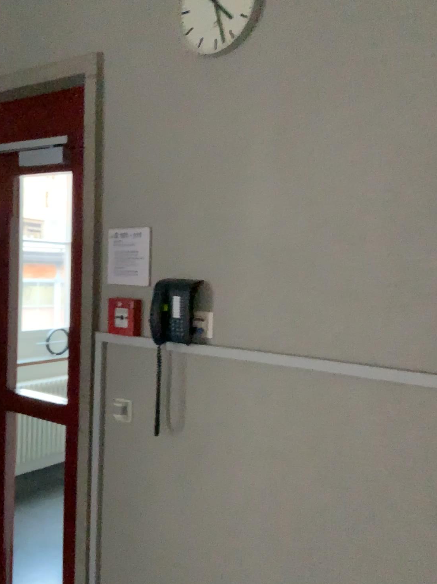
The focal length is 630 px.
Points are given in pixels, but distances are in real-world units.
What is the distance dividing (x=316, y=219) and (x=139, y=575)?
4.76ft

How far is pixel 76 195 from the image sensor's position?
8.01 ft

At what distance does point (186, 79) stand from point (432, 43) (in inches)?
32.8

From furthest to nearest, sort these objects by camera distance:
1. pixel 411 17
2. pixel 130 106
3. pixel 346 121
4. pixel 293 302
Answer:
pixel 130 106, pixel 293 302, pixel 346 121, pixel 411 17

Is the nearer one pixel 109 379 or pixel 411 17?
pixel 411 17

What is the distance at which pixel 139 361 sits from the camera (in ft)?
7.52

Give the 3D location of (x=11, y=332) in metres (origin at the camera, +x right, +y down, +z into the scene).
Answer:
(-0.95, 0.18, 2.90)

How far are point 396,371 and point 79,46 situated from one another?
1705 mm

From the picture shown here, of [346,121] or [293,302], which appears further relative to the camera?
[293,302]

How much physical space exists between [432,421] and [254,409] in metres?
0.56

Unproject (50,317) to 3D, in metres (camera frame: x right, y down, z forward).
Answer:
(-1.18, 0.18, 4.41)

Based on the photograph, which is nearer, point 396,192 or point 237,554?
point 396,192

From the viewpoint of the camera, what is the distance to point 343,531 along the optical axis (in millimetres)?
1822

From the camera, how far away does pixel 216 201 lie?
2.07 metres

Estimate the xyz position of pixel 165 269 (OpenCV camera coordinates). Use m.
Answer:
(-0.18, -0.08, 2.21)

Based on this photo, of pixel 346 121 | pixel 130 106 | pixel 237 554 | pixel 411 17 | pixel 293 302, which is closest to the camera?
pixel 411 17

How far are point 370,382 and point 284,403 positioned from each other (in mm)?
292

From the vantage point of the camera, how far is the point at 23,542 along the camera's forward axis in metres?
3.73

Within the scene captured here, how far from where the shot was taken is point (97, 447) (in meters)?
2.44

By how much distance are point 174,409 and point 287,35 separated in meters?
1.26

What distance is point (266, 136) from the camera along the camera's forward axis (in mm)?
1951

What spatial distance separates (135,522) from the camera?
91.6 inches

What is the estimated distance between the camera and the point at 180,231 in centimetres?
217
